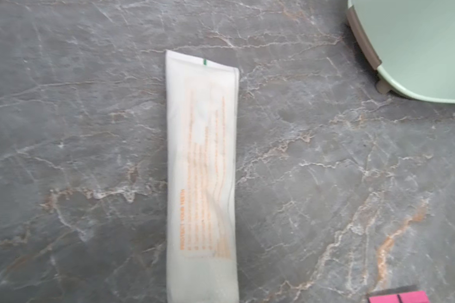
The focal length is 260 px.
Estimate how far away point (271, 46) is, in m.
0.228
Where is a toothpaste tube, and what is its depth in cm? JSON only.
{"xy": [200, 181], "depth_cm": 13.0}
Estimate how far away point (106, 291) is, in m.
0.116
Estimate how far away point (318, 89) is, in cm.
22.7
